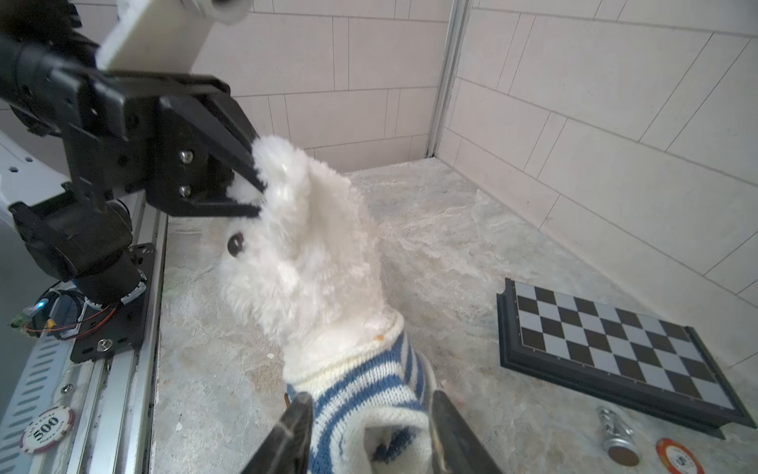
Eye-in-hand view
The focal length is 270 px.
How far should you strafe to line up with the poker chip seen at <677, 458> in inches? Number only. Count right as positive. Answer: 14
Along the direction of approach, how far does the poker chip seen at <677, 458> lie ahead of the tips in inches? Number only. Answer: 4
Is the blue-and-white striped knitted shirt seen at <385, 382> beyond where the jaws end up after a 4 inches advance along their pointing direction? (yes/no) Answer: no
In the photo, does the blue-and-white striped knitted shirt appear to the left of the hand? (yes/no) Answer: no
